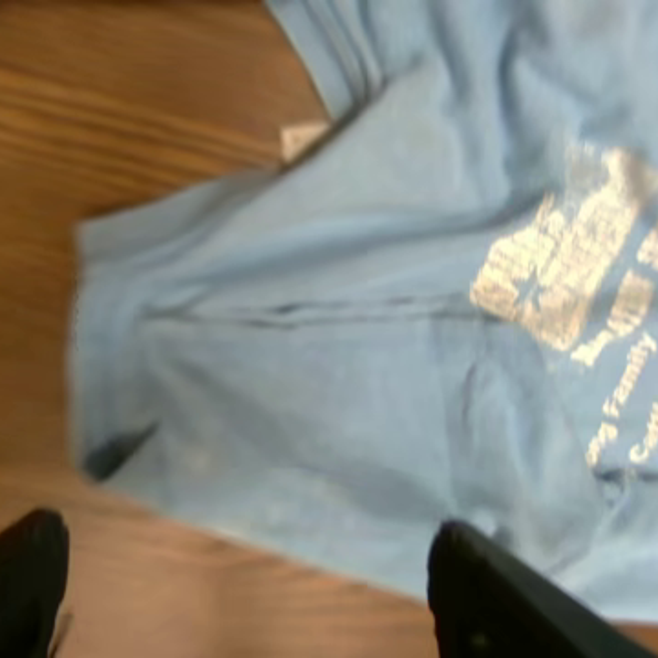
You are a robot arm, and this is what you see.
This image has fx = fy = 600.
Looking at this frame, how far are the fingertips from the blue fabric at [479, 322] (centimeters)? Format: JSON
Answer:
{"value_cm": 19}
